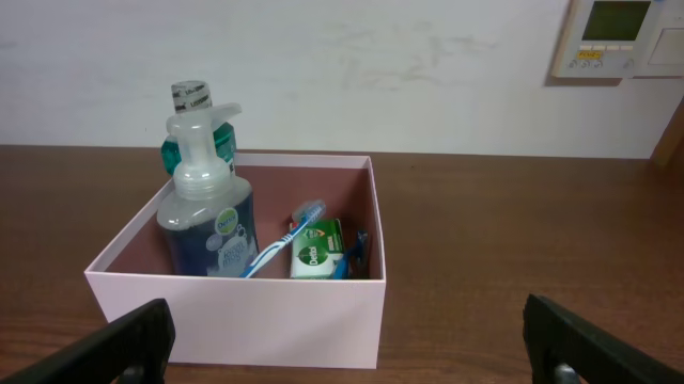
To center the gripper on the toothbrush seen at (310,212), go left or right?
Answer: To bring the tool in line with the toothbrush seen at (310,212), nudge it left.
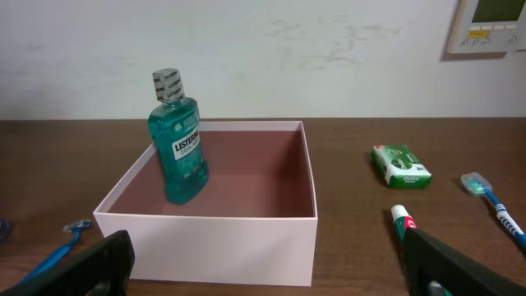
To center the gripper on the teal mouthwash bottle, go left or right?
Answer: To bring the tool in line with the teal mouthwash bottle, nudge it left.
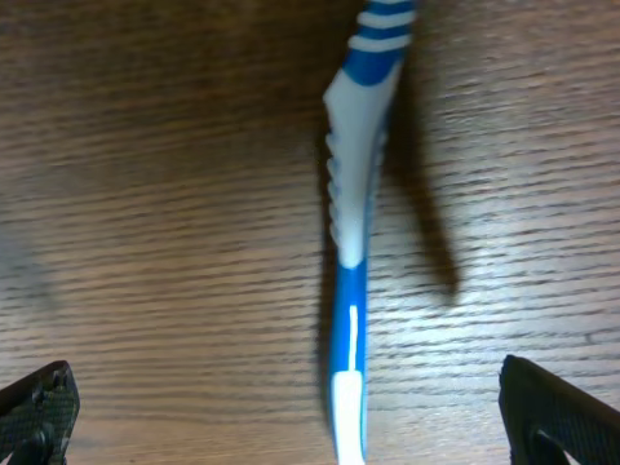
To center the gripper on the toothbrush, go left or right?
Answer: To bring the tool in line with the toothbrush, nudge it right.
